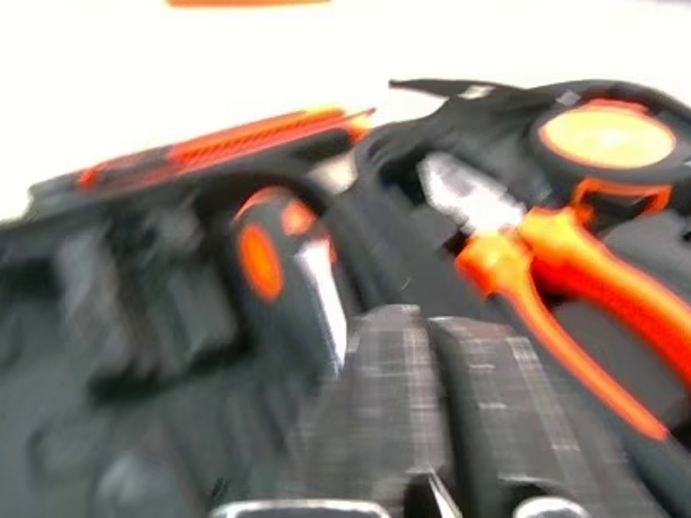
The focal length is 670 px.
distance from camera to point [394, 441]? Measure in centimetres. 6.6 cm
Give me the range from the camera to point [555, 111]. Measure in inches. 10.2 in
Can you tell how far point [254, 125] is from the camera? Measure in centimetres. 28.1 cm
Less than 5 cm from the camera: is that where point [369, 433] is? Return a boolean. false
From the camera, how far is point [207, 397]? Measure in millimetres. 183 mm
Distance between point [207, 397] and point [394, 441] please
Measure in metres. 0.125 m
